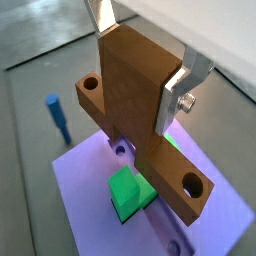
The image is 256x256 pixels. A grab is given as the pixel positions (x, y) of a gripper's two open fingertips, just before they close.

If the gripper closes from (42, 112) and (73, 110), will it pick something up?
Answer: Yes

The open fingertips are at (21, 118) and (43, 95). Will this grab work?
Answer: No

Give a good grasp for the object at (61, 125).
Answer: [[46, 120], [68, 107]]

